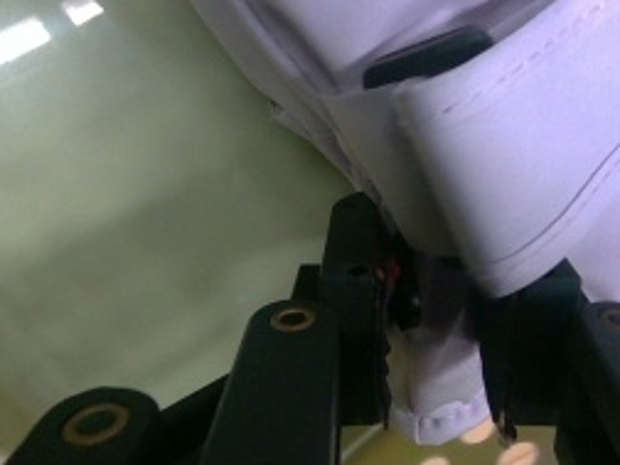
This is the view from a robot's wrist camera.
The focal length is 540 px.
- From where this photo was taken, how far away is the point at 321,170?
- 13.9 centimetres
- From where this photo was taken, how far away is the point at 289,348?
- 6.8 centimetres
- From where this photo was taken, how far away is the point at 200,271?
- 13.4 centimetres
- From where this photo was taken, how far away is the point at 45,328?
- 12.5 centimetres
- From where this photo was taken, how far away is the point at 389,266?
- 8.7 centimetres
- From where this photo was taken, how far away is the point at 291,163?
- 13.6 centimetres
